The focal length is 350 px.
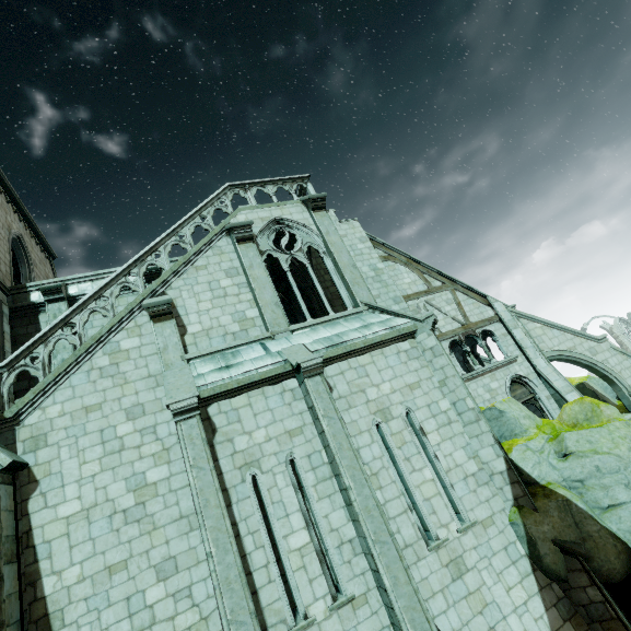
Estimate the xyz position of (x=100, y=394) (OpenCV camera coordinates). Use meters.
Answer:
(-5.62, 2.05, 8.96)

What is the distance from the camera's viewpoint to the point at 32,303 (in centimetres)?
1195

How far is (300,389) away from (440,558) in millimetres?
4987

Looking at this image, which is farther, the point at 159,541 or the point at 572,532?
the point at 572,532

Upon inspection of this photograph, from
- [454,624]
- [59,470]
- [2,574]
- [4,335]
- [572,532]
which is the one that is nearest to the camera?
[2,574]

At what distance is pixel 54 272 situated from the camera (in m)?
18.5

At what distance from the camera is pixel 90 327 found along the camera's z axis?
12237 millimetres

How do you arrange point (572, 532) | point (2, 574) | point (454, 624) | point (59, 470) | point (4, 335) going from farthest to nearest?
1. point (4, 335)
2. point (572, 532)
3. point (59, 470)
4. point (454, 624)
5. point (2, 574)

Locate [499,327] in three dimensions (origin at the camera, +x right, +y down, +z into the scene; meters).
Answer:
(9.03, 0.59, 17.44)

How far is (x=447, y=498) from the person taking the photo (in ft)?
29.3

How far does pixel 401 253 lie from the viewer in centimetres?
1823

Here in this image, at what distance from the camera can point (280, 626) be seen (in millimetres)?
6745

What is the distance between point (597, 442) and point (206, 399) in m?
10.0

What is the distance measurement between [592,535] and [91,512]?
38.5 ft

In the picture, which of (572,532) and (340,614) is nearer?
(340,614)

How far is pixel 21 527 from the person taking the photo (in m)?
7.33

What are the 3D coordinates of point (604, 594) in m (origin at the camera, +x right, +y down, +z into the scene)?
(6.32, 6.12, 7.73)

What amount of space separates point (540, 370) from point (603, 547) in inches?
367

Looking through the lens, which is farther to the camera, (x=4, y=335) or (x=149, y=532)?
(x=4, y=335)

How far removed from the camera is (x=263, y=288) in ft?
36.7

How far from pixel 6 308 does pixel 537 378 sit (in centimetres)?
2147

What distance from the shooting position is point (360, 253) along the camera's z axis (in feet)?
55.6

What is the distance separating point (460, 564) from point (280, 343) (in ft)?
22.5
